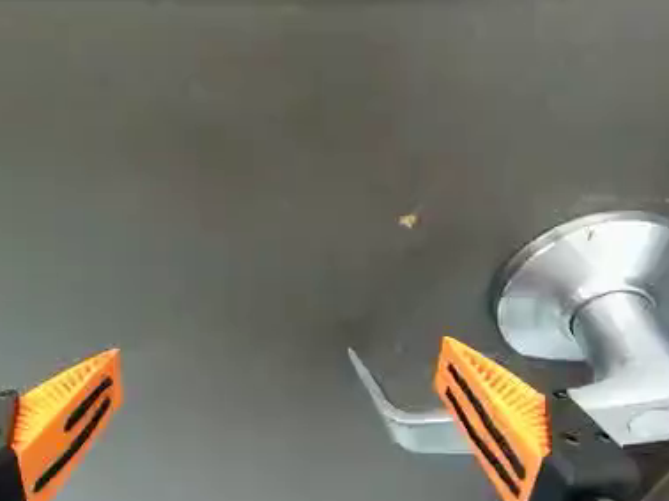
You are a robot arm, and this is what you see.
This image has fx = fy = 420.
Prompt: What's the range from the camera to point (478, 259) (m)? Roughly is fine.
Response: roughly 0.21 m

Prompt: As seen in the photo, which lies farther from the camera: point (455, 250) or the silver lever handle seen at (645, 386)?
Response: point (455, 250)

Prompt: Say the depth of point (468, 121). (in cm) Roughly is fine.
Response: roughly 18 cm

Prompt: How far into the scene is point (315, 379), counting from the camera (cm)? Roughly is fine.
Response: roughly 25 cm

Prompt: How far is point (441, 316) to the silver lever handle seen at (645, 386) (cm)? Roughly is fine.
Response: roughly 9 cm

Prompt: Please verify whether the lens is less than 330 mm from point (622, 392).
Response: yep

